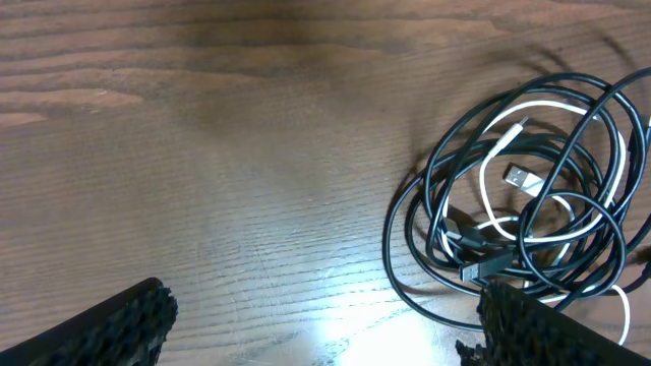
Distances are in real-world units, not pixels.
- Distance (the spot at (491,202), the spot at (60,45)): 12 inches
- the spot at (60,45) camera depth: 8 inches
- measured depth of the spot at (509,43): 9 inches
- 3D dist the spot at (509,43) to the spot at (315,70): 5 inches
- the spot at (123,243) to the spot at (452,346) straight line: 10 inches
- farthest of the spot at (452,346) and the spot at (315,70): the spot at (452,346)
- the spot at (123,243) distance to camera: 9 inches
